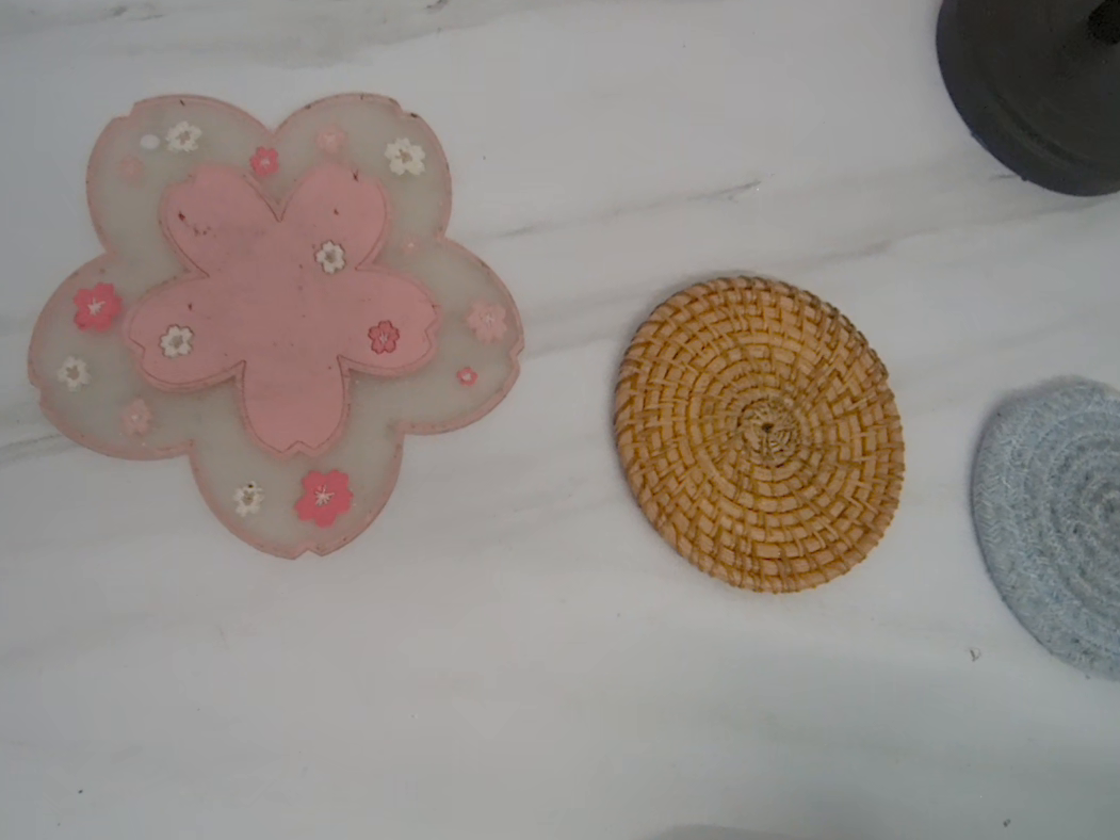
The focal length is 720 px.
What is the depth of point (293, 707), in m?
0.21
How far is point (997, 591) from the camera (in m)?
0.26
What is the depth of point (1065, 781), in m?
0.25
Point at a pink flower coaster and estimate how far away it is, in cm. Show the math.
Location: (276, 328)
Edges: (88, 185), (481, 416)
Span in the image = sqrt((481 - 88)^2 + (416 - 185)^2) = 456 px
True span: about 14.7 cm
Distance = focal length * true span / span in the image = 720 * 14.7 / 456 = 23.2 cm
